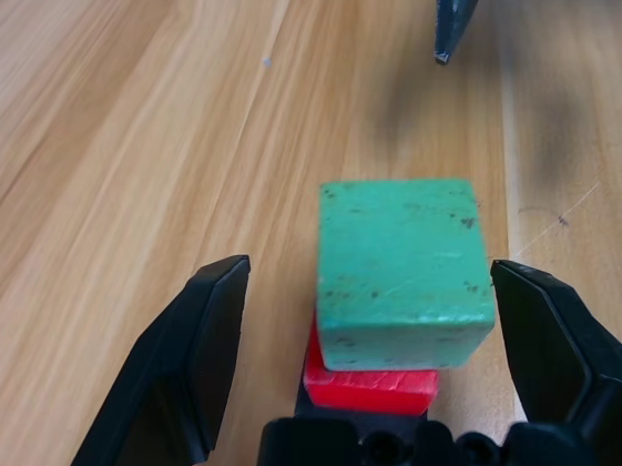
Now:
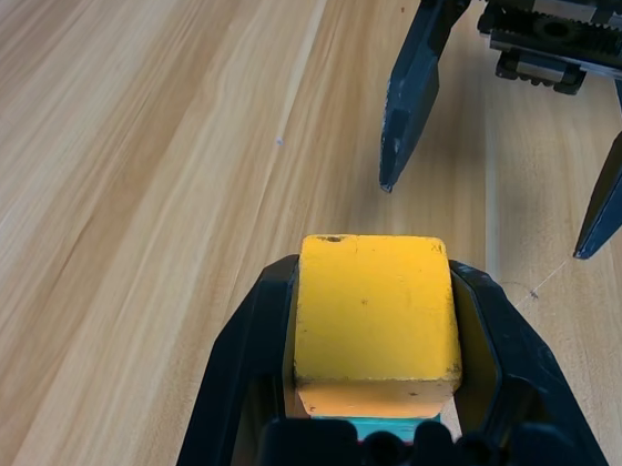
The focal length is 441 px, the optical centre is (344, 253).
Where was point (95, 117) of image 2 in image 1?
[51, 33]
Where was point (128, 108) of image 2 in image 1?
[89, 25]
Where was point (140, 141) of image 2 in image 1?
[103, 59]
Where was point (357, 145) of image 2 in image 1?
[355, 65]
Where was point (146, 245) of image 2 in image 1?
[109, 169]
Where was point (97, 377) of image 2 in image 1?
[44, 315]
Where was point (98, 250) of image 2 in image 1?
[50, 174]
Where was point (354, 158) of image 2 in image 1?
[352, 77]
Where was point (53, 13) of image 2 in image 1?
out of view
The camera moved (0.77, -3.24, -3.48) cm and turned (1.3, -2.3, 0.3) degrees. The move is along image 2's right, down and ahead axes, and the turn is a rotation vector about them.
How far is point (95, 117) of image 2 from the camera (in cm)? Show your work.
Match in image 1: (51, 33)
Lens distortion: small
Corrected for the turn = (51, 33) rotated by (-1.3, 2.3, -0.3) degrees = (78, 52)
Disparity in y = 52 − 117 = -65 px
Pixels from centre = 52 − 253 = -201 px
Depth = (focal length × move down − pixels from centre × move ahead) ÷ disparity = (441 × (-3.24) − (-201) × (-3.48)) ÷ (-65) = (-1428.84 − 699.48) ÷ (-65) = -2128.32 ÷ (-65) = 32.7 cm
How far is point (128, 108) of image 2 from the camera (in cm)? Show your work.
Match in image 1: (89, 25)
Lens distortion: small
Corrected for the turn = (89, 25) rotated by (-1.3, 2.3, -0.3) degrees = (114, 44)
Disparity in y = 44 − 108 = -64 px
Pixels from centre = 44 − 253 = -209 px
Depth = (focal length × move down − pixels from centre × move ahead) ÷ disparity = (441 × (-3.24) − (-209) × (-3.48)) ÷ (-64) = (-1428.84 − 727.32) ÷ (-64) = -2156.16 ÷ (-64) = 33.7 cm
